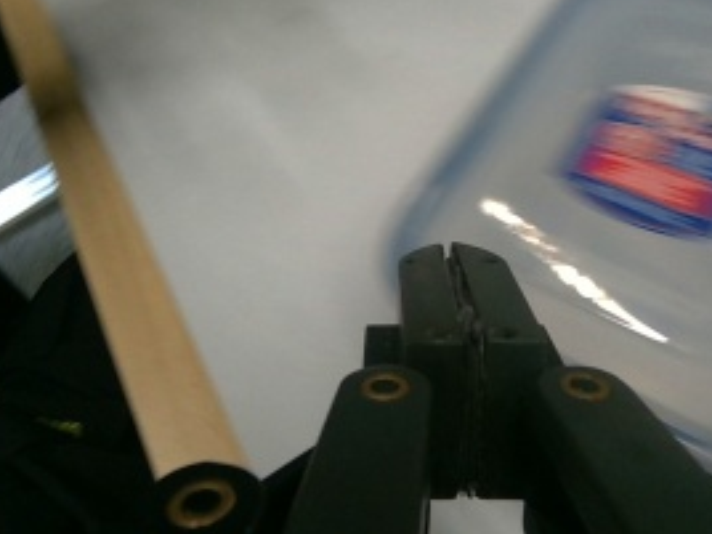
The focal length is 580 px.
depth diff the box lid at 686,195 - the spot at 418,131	-4.0 cm
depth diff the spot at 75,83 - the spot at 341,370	10.3 cm
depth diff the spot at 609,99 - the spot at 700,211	2.8 cm
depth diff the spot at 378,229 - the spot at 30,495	-4.6 cm
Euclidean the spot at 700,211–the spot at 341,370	12.1 cm
